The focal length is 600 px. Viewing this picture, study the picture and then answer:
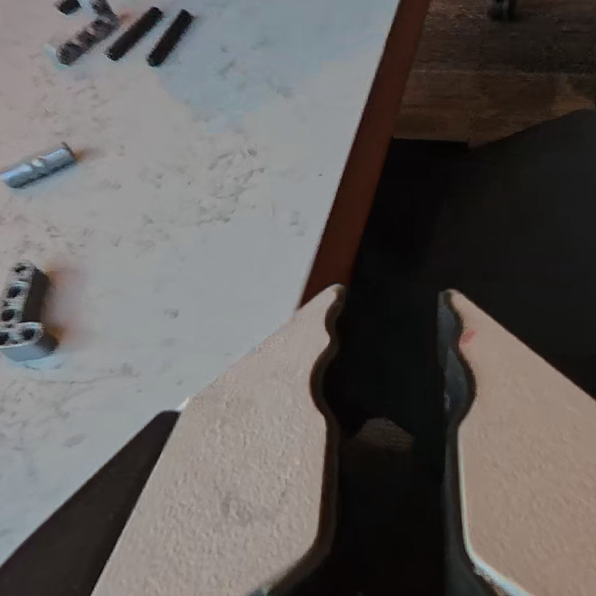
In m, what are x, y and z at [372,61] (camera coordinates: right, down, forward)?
(0.030, -0.084, 0.224)

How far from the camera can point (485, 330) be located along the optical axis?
4.33 inches

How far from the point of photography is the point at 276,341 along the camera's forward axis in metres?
0.113

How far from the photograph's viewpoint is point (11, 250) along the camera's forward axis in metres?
0.219

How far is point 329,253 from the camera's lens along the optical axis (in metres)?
0.191

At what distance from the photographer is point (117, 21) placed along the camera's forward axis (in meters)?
0.281

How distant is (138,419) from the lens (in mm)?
167

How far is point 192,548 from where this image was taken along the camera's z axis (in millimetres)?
73

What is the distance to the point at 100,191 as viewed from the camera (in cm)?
22.4

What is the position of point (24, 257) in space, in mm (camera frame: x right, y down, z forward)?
(-85, -11, 216)

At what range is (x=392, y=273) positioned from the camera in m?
0.256
